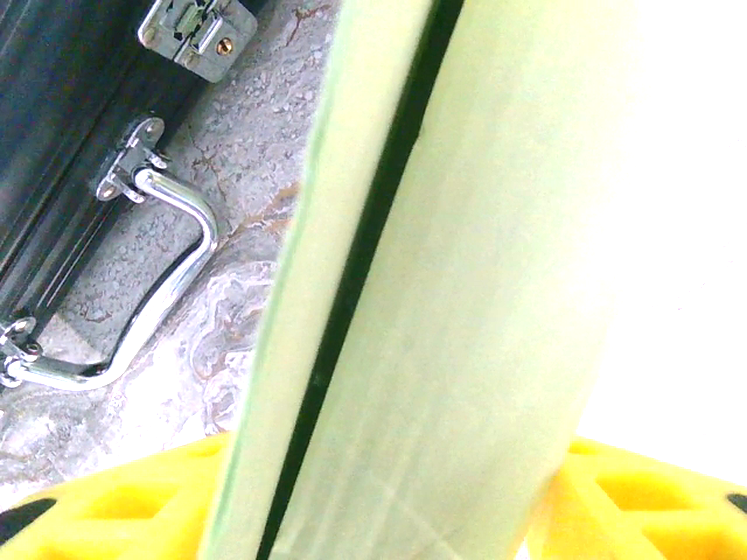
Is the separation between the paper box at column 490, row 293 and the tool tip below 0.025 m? no
